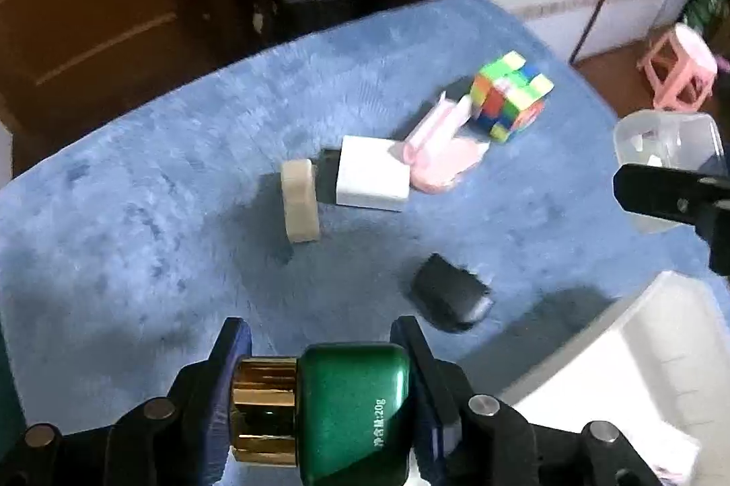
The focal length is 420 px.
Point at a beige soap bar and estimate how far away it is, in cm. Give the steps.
Position in the image: (301, 201)
Endpoints: (296, 159), (303, 242)
Span in pixels = sqrt((303 - 296)^2 + (242 - 159)^2) = 83 px
True span ≈ 6.4 cm
Distance = focal length * true span / span in pixels = 420 * 6.4 / 83 = 32.4 cm
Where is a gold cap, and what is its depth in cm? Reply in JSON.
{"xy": [266, 412], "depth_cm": 8.9}
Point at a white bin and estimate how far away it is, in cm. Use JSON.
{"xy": [646, 419], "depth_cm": 24.0}
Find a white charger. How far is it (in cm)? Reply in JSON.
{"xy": [374, 182], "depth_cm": 31.2}
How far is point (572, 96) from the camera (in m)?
0.382
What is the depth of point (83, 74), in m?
1.161
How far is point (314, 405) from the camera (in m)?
0.085
